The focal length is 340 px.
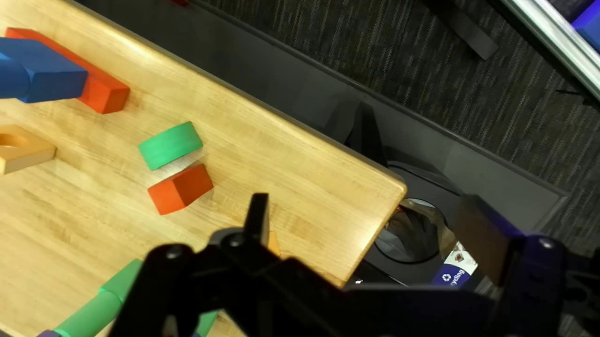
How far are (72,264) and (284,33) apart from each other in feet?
3.656

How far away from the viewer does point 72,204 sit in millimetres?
519

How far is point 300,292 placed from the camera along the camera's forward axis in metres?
0.083

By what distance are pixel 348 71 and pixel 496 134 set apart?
0.633 meters

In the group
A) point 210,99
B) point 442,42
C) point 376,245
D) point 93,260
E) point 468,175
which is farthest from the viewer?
point 468,175

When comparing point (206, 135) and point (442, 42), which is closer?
point (206, 135)

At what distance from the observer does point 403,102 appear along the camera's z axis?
1376 mm

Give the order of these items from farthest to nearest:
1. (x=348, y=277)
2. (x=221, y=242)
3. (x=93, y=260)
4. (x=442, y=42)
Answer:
(x=442, y=42) > (x=93, y=260) > (x=348, y=277) > (x=221, y=242)

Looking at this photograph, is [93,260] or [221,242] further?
[93,260]

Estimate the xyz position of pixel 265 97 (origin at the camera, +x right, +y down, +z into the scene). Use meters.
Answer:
(-0.152, -0.308, 1.477)

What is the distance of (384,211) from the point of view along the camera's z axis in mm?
431

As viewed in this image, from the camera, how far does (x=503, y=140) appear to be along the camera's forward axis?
1.356m

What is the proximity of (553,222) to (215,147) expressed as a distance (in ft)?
5.068

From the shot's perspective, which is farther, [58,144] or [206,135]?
[58,144]

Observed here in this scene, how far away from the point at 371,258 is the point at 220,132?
2.251 feet

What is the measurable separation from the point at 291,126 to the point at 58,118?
0.332m

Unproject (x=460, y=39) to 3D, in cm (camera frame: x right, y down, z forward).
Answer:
(58.8, -47.6, 126.6)

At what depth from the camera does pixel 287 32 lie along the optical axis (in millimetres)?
1367

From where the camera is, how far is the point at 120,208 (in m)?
0.506

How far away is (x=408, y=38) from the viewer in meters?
1.294

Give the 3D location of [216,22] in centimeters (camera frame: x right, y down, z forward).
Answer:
(-34.2, -59.7, 139.9)

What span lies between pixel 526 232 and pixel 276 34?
4.305ft

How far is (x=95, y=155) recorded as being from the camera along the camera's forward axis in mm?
489
